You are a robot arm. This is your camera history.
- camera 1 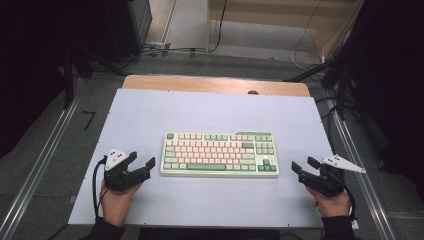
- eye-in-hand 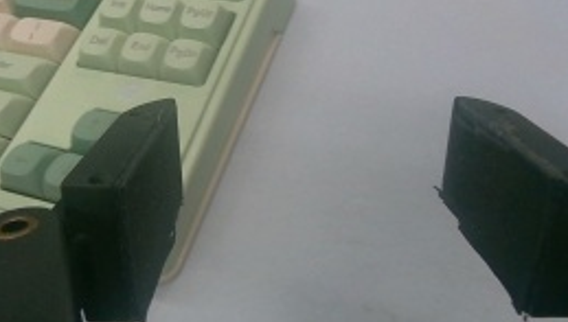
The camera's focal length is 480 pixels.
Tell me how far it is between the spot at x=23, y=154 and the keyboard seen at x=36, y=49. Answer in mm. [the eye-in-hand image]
53 mm
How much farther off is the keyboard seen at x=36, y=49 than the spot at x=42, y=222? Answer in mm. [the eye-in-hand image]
123 mm
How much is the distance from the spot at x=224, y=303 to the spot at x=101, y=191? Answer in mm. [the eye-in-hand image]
103 mm
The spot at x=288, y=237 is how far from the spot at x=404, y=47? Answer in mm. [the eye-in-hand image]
104 mm
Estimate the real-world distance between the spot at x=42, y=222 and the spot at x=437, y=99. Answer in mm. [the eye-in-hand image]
165 mm
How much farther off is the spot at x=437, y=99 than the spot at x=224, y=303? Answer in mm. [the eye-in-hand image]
35 mm
